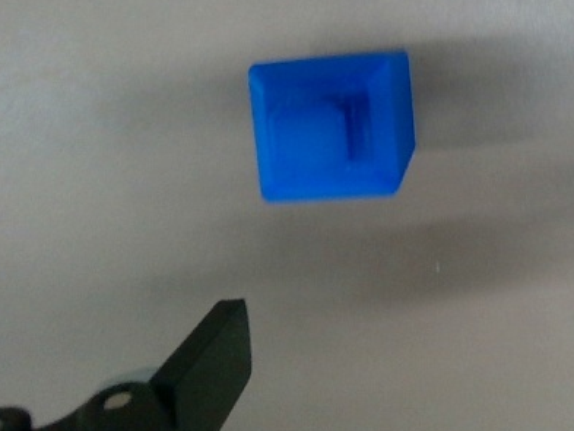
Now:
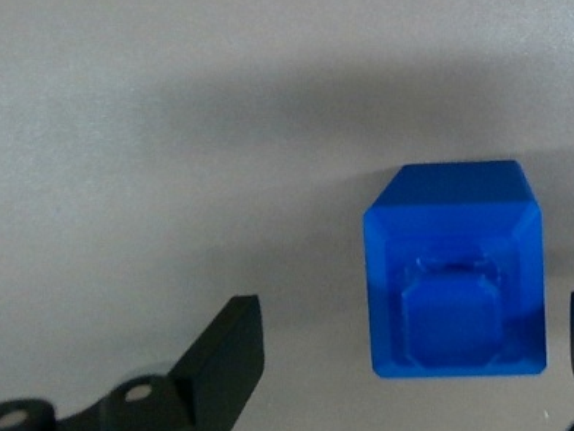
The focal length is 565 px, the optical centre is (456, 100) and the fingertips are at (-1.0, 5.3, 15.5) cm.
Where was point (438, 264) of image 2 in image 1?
[305, 102]
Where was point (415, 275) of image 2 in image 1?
[285, 107]
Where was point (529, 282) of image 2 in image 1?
[378, 113]
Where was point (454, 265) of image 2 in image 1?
[316, 100]
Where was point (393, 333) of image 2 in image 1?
[271, 154]
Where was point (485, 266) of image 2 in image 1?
[341, 103]
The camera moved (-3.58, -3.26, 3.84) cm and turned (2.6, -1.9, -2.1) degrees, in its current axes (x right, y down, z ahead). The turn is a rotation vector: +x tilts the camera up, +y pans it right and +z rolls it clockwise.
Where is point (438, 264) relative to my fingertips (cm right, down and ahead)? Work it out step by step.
Match in image 1: (305, 102)
Lens distortion: small
Corrected for the turn = (305, 102) rotated by (-2.6, 1.9, 2.1) degrees = (324, 122)
Parallax in y = 122 - 264 = -142 px
Pixels from centre = 122 - 100 = 22 px
Depth = (focal length * move down - pixels from centre * move ahead) / parallax = (565 * (-3.26) - 22 * 3.84) / (-142) = (-1841.9 - 84.48) / (-142) = -1926.38 / (-142) = 13.6 cm
Right of the camera = (x - centre x) * depth / focal length = (438 - 456) * 13.6 / 565 = -0.4 cm
Down from the camera = (y - centre y) * depth / focal length = (264 - 100) * 13.6 / 565 = 3.9 cm
From the fingertips = (right, down, depth) - fingertips = (-0.4, 3.9, 13.6) - (-1.0, 5.3, 15.5) = (0.6, -1.4, -1.9) cm
Would the fingertips close on that exact spot? maybe
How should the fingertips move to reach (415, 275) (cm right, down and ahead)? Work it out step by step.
Match in image 1: (285, 107)
Lens distortion: small
Corrected for the turn = (285, 107) rotated by (-2.6, 1.9, 2.1) degrees = (304, 127)
Parallax in y = 127 - 275 = -148 px
Pixels from centre = 127 - 100 = 27 px
Depth = (focal length * move down - pixels from centre * move ahead) / parallax = (565 * (-3.26) - 27 * 3.84) / (-148) = (-1841.9 - 103.68) / (-148) = -1945.58 / (-148) = 13.1 cm
Right of the camera = (x - centre x) * depth / focal length = (415 - 456) * 13.1 / 565 = -1.0 cm
Down from the camera = (y - centre y) * depth / focal length = (275 - 100) * 13.1 / 565 = 4.1 cm
From the fingertips = (right, down, depth) - fingertips = (-1.0, 4.1, 13.1) - (-1.0, 5.3, 15.5) = (0.0, -1.2, -2.4) cm
Would the fingertips close on that exact spot? maybe
